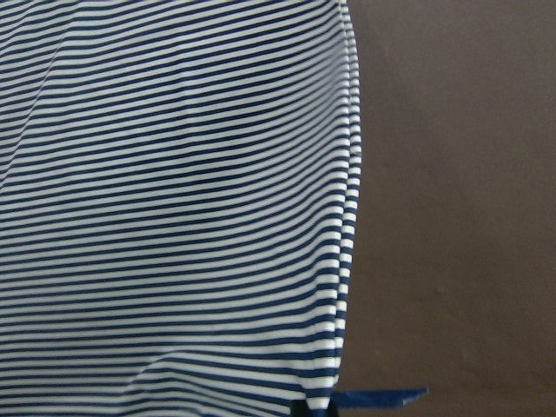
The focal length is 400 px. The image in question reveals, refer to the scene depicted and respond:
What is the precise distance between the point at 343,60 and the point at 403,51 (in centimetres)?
3.7

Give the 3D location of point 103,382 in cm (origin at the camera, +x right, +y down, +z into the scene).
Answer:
(-10.1, 10.1, 23.0)

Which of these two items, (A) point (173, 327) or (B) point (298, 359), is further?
(A) point (173, 327)

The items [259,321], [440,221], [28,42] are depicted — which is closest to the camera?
[259,321]

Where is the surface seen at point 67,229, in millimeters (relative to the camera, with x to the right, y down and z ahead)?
(-132, 14, 249)

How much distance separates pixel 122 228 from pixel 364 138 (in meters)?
0.156

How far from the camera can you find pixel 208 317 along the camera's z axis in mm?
223

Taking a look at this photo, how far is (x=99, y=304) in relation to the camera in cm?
23.8

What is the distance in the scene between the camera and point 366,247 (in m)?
0.236

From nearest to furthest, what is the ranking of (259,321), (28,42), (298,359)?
(298,359), (259,321), (28,42)

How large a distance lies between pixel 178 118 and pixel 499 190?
0.193 meters

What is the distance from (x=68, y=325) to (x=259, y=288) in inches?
4.72

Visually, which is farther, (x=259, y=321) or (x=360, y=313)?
(x=360, y=313)

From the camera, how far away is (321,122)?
0.763 ft

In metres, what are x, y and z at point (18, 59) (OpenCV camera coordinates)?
(-0.182, -0.103, 0.279)

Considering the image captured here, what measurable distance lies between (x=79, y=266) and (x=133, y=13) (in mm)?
168

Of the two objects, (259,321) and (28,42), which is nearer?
(259,321)

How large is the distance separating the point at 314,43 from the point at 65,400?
0.841 ft

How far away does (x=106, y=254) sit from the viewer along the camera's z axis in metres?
0.242

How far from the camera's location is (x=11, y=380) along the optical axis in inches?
9.30

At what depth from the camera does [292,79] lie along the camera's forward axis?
0.813 ft

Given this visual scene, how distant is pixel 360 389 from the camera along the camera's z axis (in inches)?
9.13

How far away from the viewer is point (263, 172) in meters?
0.239
